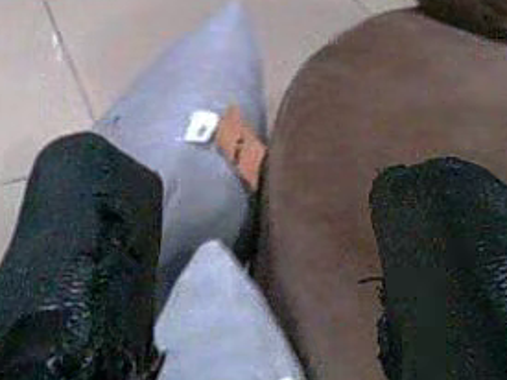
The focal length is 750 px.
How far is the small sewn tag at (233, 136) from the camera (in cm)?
52.3
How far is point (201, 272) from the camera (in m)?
0.428
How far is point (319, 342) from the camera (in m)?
0.399
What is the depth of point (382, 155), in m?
0.471
